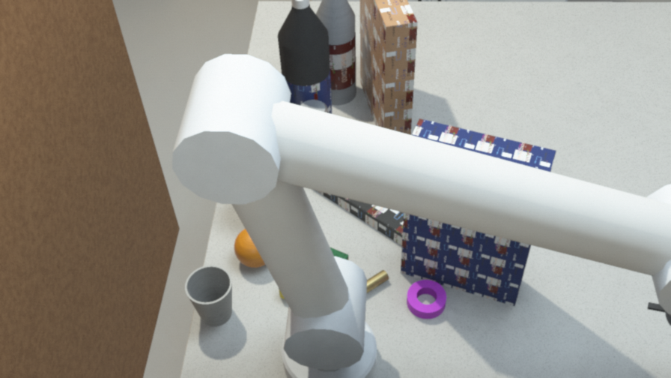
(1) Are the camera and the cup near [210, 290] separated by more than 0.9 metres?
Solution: Yes.
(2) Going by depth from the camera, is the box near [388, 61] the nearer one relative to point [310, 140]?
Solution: No.
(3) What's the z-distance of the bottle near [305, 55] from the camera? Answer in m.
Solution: 1.27
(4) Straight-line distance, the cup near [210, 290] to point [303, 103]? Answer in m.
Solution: 0.37
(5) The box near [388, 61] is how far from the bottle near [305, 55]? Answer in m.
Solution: 0.14
